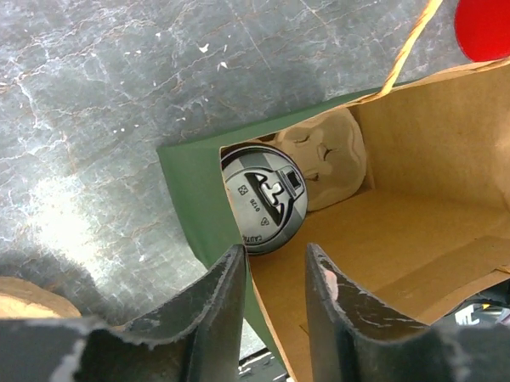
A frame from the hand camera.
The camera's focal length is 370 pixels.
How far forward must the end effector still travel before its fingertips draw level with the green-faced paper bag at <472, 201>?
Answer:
11 cm more.
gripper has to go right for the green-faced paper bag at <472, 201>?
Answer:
Yes
